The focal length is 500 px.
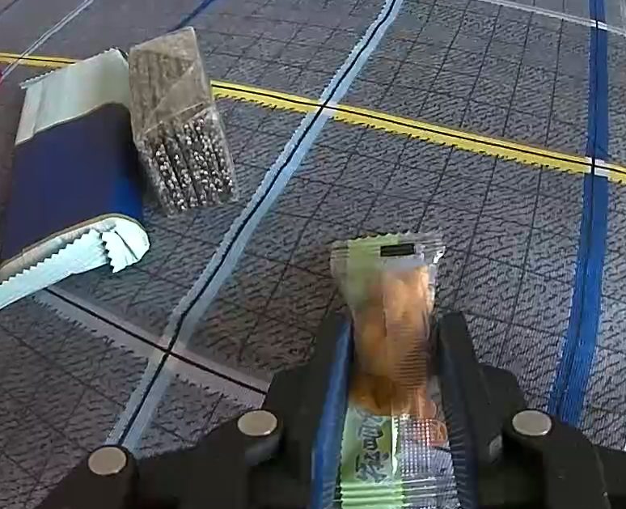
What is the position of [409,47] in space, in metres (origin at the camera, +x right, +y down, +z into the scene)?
(0.041, -0.092, 0.204)

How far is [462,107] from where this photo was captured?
0.582ft

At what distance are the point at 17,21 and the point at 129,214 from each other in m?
0.260

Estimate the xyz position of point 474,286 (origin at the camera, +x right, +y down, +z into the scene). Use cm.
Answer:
(4.5, 1.0, 13.5)

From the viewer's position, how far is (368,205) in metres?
0.156

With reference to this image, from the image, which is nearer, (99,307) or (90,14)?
(99,307)

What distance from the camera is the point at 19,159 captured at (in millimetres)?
170

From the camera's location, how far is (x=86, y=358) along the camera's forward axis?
138 millimetres

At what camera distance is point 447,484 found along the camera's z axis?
0.338 ft

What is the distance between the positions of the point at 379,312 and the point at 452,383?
0.029 m

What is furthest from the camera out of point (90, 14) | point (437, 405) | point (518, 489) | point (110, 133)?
point (90, 14)

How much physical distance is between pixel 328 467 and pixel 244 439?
0.015 metres

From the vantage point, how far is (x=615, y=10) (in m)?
0.213

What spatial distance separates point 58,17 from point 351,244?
27.5cm

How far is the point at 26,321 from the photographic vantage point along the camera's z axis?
0.480 feet

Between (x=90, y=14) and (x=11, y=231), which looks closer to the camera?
(x=11, y=231)

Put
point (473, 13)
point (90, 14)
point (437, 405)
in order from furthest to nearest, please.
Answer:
point (90, 14) → point (473, 13) → point (437, 405)

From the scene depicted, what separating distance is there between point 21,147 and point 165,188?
7.8cm

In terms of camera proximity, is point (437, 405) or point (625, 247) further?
point (625, 247)

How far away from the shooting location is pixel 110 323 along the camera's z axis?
0.144 m

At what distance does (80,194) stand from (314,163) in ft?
0.266

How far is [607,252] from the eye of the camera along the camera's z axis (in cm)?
13.4

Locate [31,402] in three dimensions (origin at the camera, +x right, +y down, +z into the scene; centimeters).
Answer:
(-8.7, 4.7, 13.0)
